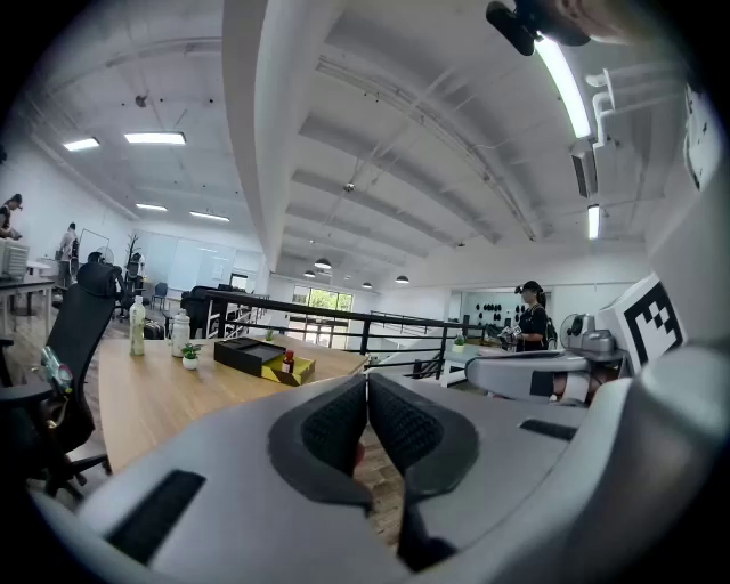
Q1. Say the depth of the box at (x=253, y=356). (Unit: meters) Return JSON.
A1. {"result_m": 0.56}

Q2. How far is the spot at pixel (x=416, y=238) from where the picture was taken (meters)? Return JSON.
A2. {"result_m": 5.48}

Q3. I'm trying to tell which is farther from the camera, the spot at pixel (x=461, y=277) or the spot at pixel (x=388, y=192). Return JSON.
A3. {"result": "spot at pixel (x=461, y=277)"}

